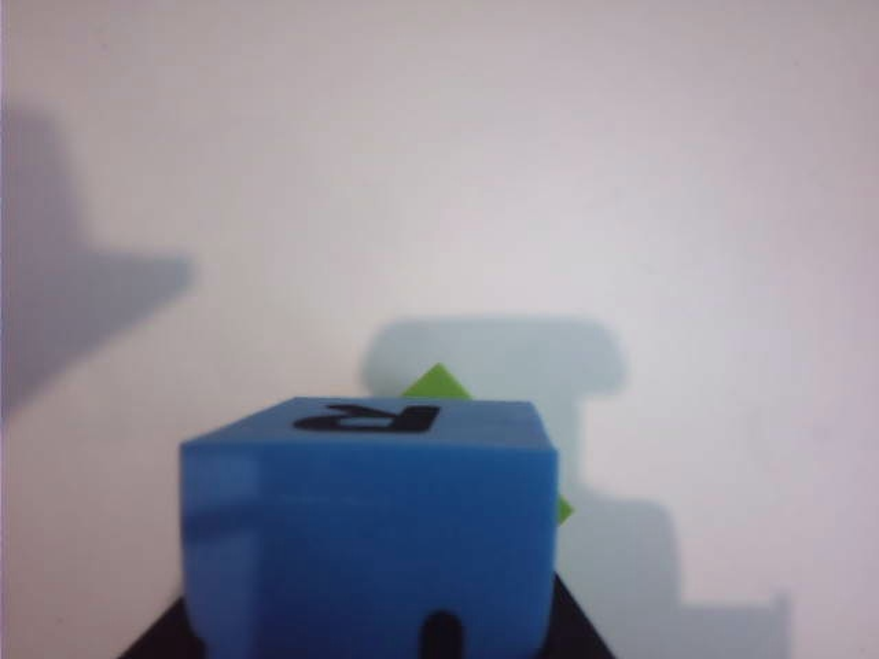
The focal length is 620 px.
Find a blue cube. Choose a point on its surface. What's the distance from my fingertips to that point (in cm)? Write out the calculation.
Where the fingertips would meet: at (388, 570), depth ≈ 9.6 cm
Blue cube: at (359, 527), depth ≈ 8.2 cm
Ahead = object depth − fingertip depth = 8.2 − 9.6 = -1.4 cm
Right of the fingertips ≈ -0.3 cm
Down from the fingertips ≈ -1.1 cm
Straight-line distance = √(ahead² + right² + down²) = √((-1.4)² + (-0.3)² + (-1.1)²) = 1.8 cm
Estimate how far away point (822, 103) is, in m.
0.226
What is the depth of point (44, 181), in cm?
23.5
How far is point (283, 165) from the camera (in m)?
0.231
